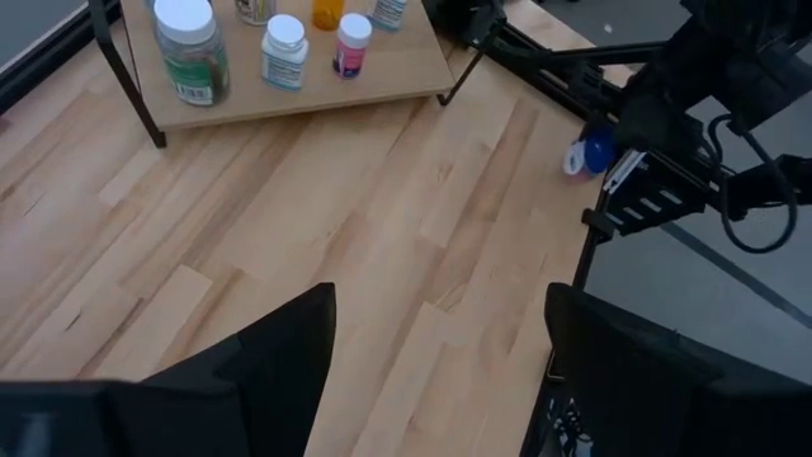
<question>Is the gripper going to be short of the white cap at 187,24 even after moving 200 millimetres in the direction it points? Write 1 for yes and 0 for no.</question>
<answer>1</answer>
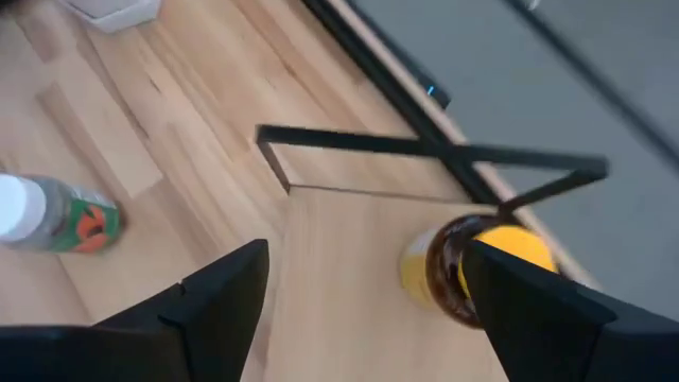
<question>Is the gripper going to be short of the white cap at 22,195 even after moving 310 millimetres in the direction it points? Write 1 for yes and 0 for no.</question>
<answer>0</answer>
